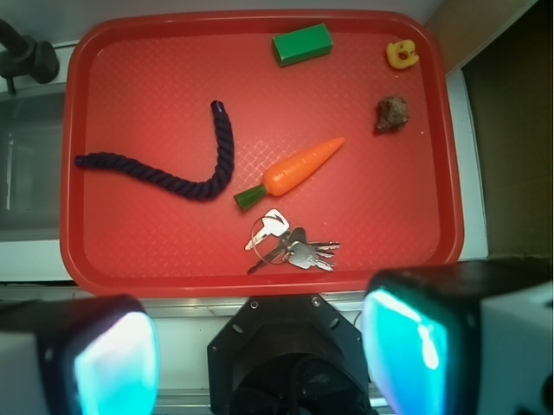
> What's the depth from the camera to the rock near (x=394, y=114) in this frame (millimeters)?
286 mm
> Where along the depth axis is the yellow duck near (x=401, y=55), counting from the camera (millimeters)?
297 mm
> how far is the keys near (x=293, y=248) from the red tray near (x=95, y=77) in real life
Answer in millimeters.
293 mm
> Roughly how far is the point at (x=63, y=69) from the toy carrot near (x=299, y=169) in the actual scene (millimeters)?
311 mm
